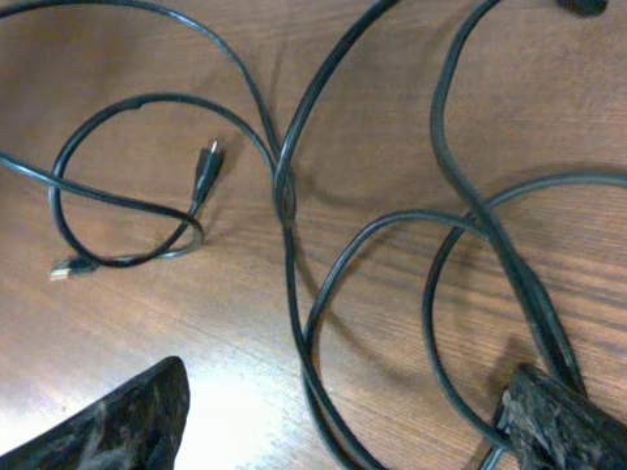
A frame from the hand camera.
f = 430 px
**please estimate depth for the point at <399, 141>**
25.8 cm

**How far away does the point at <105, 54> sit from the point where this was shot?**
52.8 cm

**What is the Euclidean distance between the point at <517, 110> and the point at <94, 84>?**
49.3 cm

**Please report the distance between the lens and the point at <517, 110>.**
21.9 cm

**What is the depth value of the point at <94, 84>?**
52.6 cm

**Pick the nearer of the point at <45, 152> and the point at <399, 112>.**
the point at <399, 112>

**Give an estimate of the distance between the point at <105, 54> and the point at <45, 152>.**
14.8 cm

